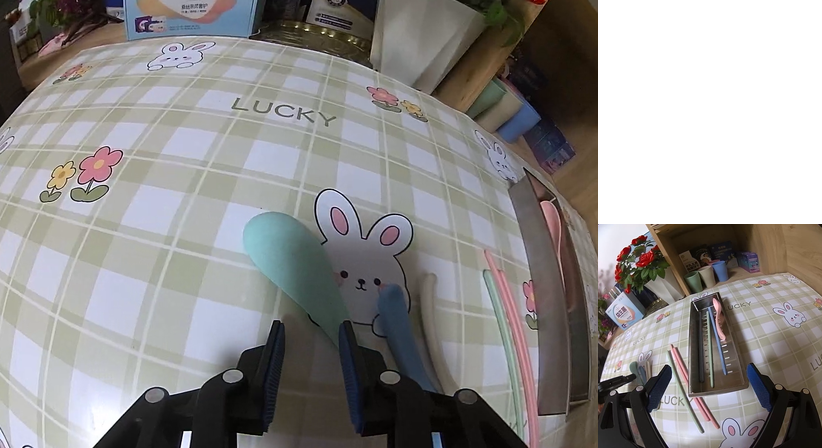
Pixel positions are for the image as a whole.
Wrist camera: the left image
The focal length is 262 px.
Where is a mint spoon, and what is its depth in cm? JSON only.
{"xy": [295, 267], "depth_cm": 13.8}
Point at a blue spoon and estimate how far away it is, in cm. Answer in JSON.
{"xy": [397, 327], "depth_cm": 14.3}
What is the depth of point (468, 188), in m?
0.228
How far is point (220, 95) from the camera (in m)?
0.195
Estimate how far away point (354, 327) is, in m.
0.142
